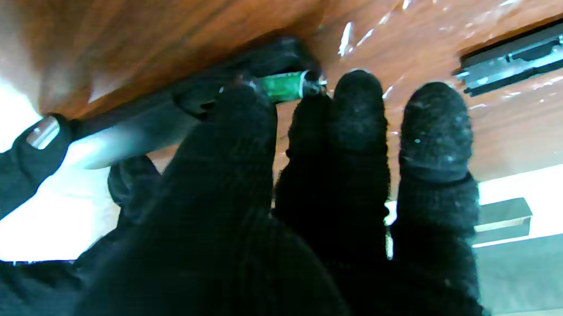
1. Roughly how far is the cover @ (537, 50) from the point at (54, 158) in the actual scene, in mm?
235 mm
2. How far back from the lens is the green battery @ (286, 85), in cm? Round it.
12 cm
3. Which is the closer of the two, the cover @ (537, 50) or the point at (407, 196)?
The point at (407, 196)
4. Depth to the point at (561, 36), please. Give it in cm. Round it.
13 cm
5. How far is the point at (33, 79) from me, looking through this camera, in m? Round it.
0.12 m
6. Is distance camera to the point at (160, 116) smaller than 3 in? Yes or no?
No
